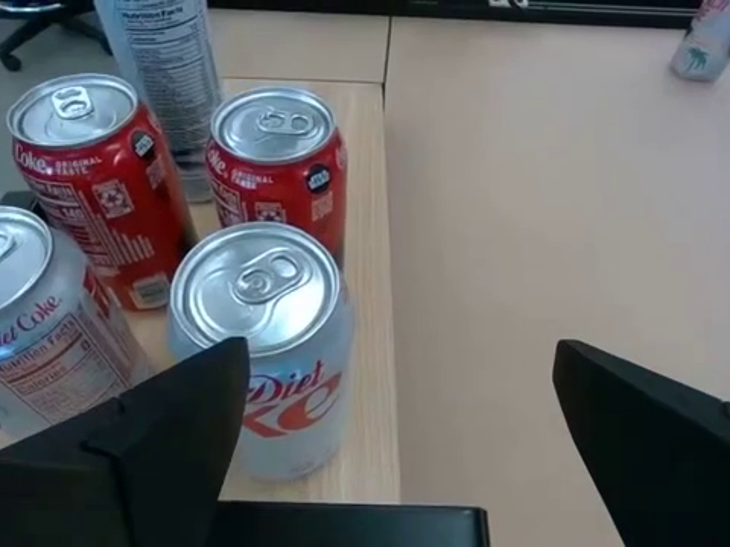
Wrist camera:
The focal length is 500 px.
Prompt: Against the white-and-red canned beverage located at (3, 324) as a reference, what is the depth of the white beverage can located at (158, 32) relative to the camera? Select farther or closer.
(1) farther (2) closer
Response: 1

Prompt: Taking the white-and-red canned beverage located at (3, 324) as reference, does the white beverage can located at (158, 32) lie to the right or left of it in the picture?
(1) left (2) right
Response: 2

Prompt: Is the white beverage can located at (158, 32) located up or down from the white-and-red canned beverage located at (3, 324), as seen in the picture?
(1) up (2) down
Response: 1

